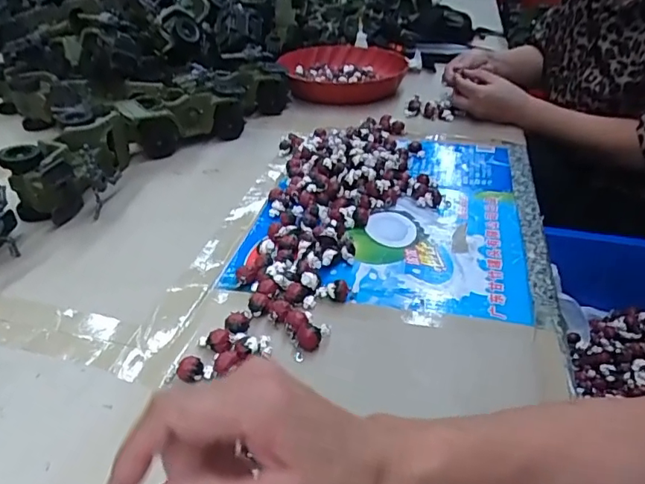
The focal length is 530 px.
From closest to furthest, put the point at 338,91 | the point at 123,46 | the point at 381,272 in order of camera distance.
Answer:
the point at 381,272, the point at 123,46, the point at 338,91

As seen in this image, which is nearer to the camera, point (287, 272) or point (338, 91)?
point (287, 272)

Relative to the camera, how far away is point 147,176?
0.727 meters

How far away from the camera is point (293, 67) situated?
3.335 feet

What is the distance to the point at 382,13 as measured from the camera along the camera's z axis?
129.9 cm

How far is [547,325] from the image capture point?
47.0 cm

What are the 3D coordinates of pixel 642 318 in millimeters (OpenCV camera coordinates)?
(475, 113, 775)

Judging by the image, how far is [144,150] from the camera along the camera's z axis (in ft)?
2.518

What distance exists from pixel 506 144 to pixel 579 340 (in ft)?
1.017

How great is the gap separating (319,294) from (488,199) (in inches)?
11.03

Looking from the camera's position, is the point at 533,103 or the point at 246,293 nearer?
the point at 246,293

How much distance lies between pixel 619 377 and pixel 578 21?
646 mm

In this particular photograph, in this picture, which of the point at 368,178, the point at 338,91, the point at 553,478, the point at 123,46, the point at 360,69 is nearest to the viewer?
the point at 553,478

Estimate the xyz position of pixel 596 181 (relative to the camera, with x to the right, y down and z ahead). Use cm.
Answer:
(43.9, -9.7, 84.5)

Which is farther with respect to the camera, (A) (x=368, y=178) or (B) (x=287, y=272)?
(A) (x=368, y=178)

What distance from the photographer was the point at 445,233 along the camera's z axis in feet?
1.918

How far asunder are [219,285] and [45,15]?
26.46 inches

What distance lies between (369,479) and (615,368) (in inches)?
22.77

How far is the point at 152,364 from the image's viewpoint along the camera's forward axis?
0.432 metres

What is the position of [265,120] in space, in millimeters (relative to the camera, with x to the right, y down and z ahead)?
(-95, -204, 896)

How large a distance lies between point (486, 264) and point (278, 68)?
532 millimetres

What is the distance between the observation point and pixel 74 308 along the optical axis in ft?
1.616

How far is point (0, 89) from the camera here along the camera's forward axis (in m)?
0.922
